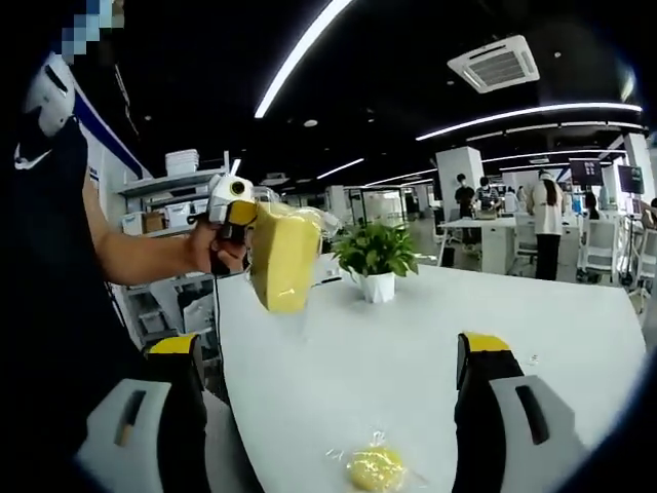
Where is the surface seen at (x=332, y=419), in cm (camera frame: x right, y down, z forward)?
(0.4, 35.1, 32.2)

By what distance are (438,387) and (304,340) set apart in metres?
0.441

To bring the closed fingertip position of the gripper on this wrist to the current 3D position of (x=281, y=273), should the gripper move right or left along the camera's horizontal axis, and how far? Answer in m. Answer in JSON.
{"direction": "left", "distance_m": 0.048}

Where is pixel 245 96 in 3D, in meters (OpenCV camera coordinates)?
(-1.081, -1.874, 2.155)

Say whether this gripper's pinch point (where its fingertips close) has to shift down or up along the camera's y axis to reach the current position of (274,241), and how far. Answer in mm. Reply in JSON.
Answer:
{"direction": "up", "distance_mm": 56}

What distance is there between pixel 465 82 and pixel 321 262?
2989 millimetres

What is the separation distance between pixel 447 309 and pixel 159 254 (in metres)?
0.841

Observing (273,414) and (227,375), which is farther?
(227,375)

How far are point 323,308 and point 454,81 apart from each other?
2995 mm

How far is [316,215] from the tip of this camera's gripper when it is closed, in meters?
0.087

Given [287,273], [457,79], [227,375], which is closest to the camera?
[287,273]

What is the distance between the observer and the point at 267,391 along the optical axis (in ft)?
1.362

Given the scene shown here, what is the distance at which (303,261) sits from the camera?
0.162 m

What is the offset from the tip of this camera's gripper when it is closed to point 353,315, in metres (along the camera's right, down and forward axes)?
(0.077, 0.222, 0.652)

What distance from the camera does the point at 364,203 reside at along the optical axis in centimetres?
546.7

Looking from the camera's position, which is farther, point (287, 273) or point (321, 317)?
point (321, 317)

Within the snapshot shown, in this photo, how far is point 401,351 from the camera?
20.16 inches

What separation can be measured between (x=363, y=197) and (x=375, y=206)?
1.239ft

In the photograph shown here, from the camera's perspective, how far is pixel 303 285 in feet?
0.550

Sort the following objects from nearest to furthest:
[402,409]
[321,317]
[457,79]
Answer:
[402,409] < [321,317] < [457,79]

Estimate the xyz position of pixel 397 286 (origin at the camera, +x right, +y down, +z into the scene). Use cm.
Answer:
(32.9, 21.3, 100.5)

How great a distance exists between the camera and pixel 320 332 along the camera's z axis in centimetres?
69.5

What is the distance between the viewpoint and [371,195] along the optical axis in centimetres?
548.1

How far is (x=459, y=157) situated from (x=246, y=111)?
17.115ft

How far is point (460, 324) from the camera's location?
1.841 ft

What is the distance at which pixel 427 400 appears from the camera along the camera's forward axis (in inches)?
12.67
